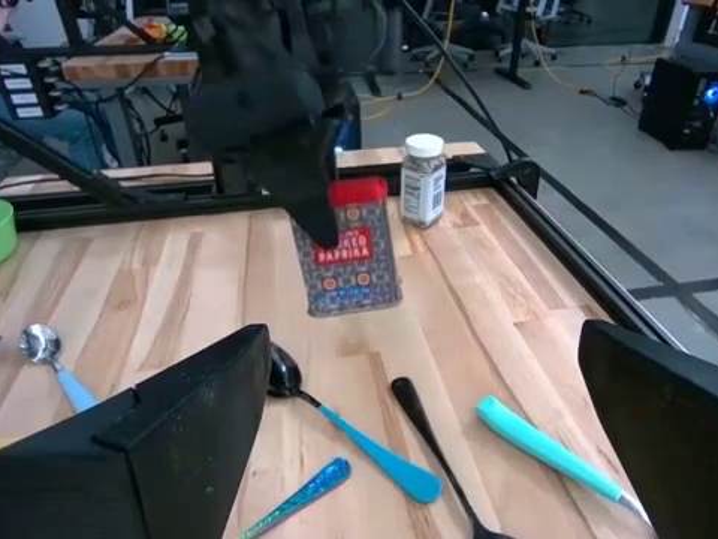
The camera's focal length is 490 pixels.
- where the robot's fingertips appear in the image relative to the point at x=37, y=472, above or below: Above
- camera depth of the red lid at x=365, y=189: 308 millimetres
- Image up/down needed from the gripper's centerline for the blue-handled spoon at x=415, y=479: Down
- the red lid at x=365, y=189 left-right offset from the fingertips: 27 millimetres left
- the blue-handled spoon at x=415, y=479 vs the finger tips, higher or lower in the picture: Lower
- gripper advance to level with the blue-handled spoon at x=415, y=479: 162 millimetres
